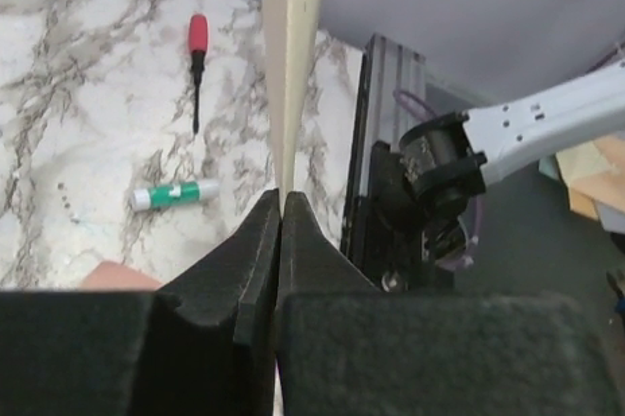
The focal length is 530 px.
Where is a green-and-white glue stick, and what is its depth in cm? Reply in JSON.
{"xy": [201, 190], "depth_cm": 50.3}
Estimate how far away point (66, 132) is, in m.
0.494
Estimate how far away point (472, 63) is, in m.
0.811
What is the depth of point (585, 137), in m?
0.468
